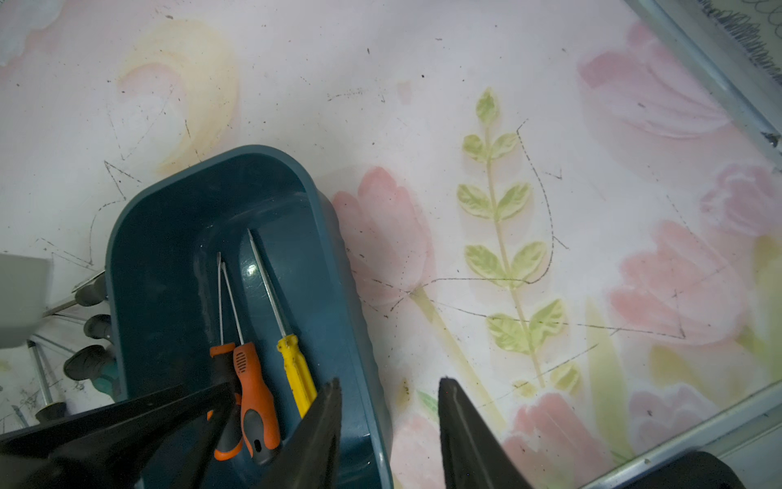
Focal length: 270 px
Input: Quick one: fingertip distance to the yellow plastic-handled screwdriver?
Output: 14.5 cm.
